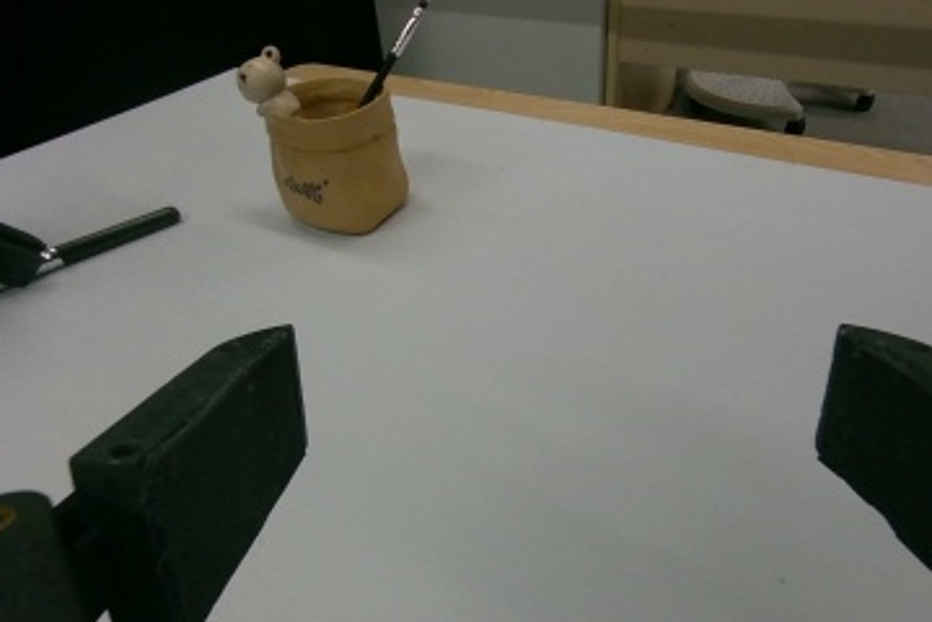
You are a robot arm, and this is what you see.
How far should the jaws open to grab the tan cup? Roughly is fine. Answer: about 8 centimetres
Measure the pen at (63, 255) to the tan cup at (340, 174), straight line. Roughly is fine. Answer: about 19 centimetres
